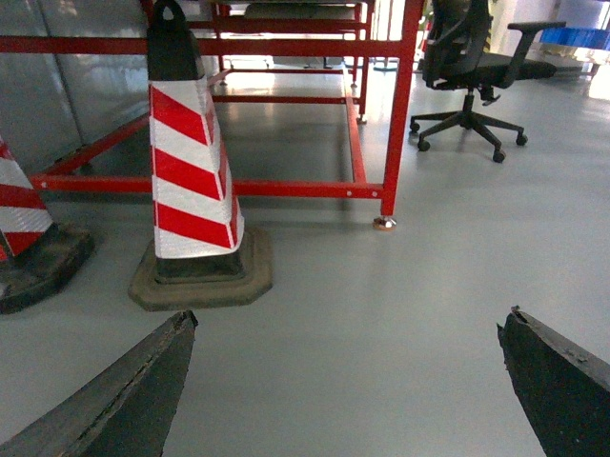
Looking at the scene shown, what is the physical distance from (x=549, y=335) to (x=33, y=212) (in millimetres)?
1227

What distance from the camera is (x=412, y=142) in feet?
6.886

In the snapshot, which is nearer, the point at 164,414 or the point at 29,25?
the point at 164,414

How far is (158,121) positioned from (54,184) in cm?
68.9

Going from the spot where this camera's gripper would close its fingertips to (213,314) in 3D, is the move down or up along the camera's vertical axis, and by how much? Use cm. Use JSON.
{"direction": "down", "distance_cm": 16.3}

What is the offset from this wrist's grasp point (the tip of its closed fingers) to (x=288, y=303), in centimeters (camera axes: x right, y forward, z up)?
(-6.5, 86.8, -14.2)

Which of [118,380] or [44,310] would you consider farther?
[44,310]

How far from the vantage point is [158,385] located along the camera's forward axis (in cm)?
8.4

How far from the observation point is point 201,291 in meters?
0.959

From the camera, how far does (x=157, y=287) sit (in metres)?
0.972

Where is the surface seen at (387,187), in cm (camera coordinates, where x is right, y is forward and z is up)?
(24.4, 121.6, 16.3)

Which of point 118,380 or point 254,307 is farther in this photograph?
point 254,307

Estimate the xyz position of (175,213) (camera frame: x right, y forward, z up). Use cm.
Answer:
(-32.1, 91.3, 5.9)

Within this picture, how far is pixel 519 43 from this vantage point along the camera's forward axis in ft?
5.427

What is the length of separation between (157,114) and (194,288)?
0.421 meters

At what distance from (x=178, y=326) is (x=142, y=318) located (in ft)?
3.023

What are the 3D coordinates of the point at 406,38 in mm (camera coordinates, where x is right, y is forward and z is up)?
(246, 974, 513)

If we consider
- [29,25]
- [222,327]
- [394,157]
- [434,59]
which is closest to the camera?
[222,327]

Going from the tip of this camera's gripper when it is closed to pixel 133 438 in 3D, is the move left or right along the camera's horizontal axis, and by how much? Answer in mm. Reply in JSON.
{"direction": "left", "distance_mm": 44}

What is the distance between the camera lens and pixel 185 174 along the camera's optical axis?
0.879 meters

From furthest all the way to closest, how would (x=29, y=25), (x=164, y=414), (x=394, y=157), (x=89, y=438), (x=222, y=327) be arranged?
(x=29, y=25) → (x=394, y=157) → (x=222, y=327) → (x=164, y=414) → (x=89, y=438)

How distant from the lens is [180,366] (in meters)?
0.095

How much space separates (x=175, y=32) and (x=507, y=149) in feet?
5.982

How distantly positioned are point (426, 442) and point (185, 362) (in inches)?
27.84

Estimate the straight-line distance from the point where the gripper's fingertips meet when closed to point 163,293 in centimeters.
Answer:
93.6

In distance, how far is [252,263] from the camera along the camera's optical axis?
105.8cm

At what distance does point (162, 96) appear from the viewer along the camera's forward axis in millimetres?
811
